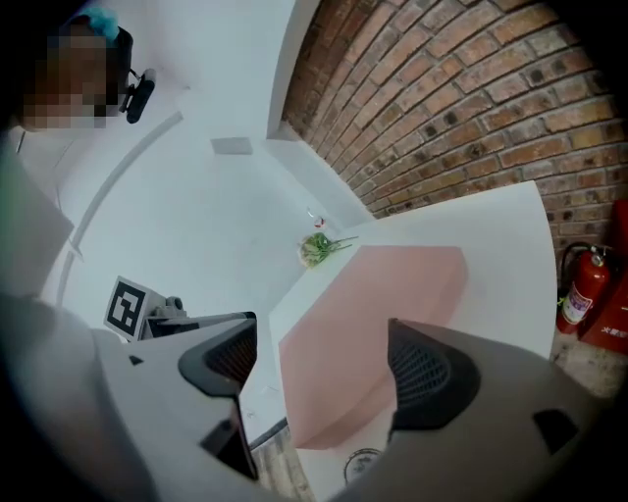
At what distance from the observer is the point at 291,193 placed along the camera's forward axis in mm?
847

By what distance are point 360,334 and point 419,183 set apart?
599 mm

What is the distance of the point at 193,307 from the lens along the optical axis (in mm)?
631

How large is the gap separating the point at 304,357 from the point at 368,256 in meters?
0.228

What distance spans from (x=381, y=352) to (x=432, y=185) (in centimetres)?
60.4

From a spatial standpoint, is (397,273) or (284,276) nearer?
(397,273)

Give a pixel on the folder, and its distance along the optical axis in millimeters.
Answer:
(384,304), 186 millimeters

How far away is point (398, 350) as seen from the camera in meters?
0.066

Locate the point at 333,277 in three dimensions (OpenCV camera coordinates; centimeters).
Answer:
(5.3, 10.3, 49.1)

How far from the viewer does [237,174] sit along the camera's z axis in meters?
0.759

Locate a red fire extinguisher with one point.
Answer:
[578,289]

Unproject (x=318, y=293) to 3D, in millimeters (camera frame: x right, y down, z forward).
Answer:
(4, 155, 483)

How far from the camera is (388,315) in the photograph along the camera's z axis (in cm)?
16.9

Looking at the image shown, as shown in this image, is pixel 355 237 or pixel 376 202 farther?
pixel 376 202

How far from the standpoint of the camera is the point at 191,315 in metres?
0.622

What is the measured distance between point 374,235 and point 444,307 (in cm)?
37.2

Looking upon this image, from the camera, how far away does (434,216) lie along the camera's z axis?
308 mm

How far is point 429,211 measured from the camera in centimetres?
33.4

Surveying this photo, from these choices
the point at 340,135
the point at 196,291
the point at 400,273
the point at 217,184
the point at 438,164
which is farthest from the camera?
the point at 217,184
